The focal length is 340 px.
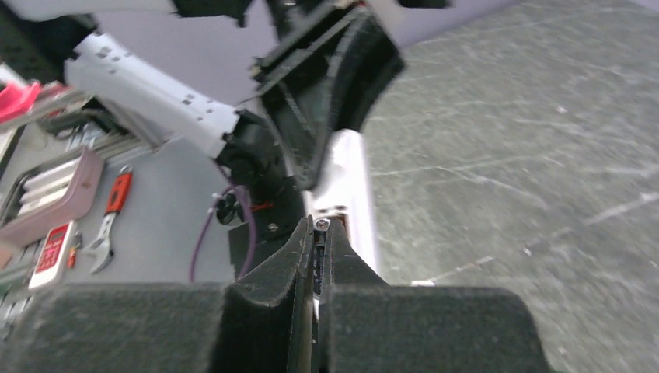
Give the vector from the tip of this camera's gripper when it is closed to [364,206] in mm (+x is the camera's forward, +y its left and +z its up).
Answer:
(73, -25, 5)

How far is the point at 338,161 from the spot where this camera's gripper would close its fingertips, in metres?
0.09

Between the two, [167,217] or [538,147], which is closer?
[538,147]

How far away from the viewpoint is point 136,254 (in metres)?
0.58

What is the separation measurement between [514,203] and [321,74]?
34.5 cm

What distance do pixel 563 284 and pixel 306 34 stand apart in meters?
0.38

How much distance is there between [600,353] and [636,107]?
36.9 centimetres

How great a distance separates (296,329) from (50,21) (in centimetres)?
47.1

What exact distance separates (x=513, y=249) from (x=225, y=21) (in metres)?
0.62

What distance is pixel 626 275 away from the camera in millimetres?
365

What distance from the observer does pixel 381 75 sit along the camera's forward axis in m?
0.25

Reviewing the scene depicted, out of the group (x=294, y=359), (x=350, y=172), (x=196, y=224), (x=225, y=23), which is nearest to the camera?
(x=294, y=359)

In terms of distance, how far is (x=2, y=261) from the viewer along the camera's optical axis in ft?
2.22

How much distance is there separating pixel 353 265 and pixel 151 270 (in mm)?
563

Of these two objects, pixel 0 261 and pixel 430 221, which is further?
pixel 0 261

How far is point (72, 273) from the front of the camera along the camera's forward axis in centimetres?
59.3

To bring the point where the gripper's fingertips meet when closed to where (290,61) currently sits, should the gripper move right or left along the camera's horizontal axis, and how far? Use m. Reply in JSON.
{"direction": "left", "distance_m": 0.026}

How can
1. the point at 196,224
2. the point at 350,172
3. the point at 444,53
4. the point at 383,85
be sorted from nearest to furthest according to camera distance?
the point at 350,172, the point at 383,85, the point at 196,224, the point at 444,53

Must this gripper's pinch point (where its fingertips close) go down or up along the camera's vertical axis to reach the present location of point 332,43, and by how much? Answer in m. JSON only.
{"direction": "up", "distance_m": 0.114}

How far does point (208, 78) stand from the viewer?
71.1 centimetres

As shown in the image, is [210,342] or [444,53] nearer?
[210,342]

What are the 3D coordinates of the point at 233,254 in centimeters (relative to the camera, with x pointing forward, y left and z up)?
(52.1, 15.8, -10.8)

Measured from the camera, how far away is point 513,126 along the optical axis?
0.53 m

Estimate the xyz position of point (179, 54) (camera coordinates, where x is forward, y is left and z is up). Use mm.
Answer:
(658, 306, 256)

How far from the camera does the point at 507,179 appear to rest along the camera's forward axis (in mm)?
476

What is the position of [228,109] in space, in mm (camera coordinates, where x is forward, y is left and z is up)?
(466, 148, 105)

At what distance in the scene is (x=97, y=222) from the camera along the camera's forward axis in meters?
0.66
